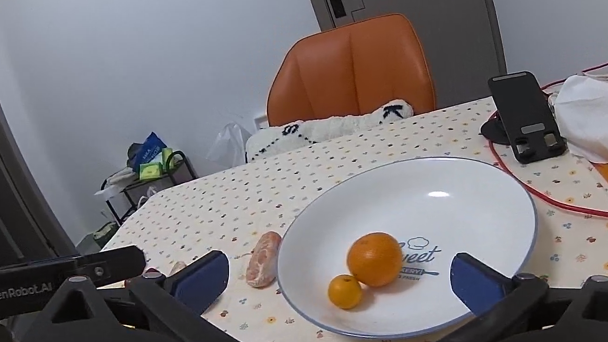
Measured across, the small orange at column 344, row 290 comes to 2.7 cm.
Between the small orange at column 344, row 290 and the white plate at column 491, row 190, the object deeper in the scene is the white plate.
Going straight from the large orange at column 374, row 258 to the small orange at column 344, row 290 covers 3.2 cm.
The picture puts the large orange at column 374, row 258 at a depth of 23.5 cm.
